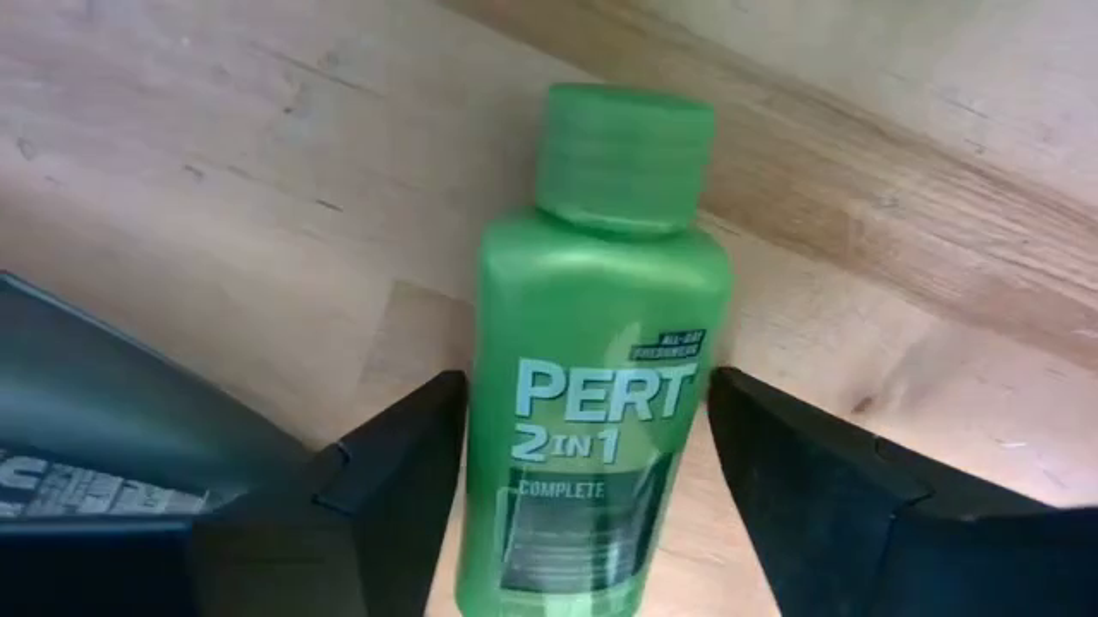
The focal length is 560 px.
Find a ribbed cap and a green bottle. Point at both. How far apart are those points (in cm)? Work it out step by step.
Ribbed cap: pixel (627, 137), depth ≈ 6.9 cm
Green bottle: pixel (604, 273), depth ≈ 7.2 cm
Gap in the image plane ≈ 1.7 cm
Depth gap = 7.2 − 6.9 = 0.3 cm
Straight-line distance = √(gap in the image plane² + depth gap²) = √(1.7² + 0.3²) = 1.7 cm
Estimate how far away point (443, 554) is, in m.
0.125
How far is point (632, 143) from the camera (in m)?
0.070
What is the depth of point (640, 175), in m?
0.071
